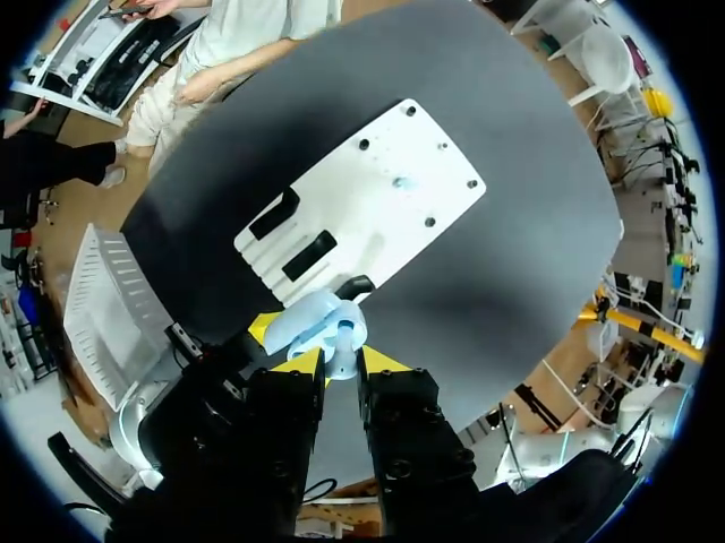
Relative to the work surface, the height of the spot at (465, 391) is 0.0 cm.
